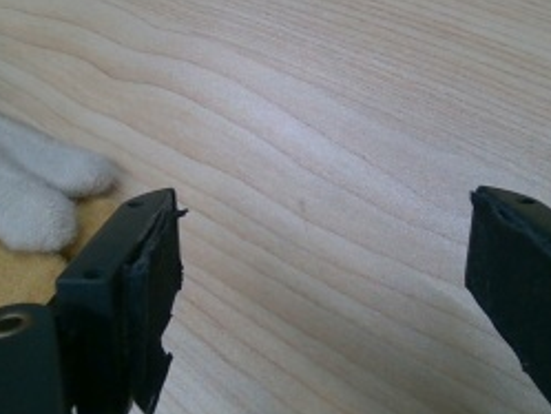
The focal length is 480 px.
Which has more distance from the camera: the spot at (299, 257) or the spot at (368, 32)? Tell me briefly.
The spot at (368, 32) is deeper.
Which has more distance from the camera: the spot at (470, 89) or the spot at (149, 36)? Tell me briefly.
The spot at (149, 36) is deeper.
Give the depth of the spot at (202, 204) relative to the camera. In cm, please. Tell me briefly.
15.3 centimeters from the camera.
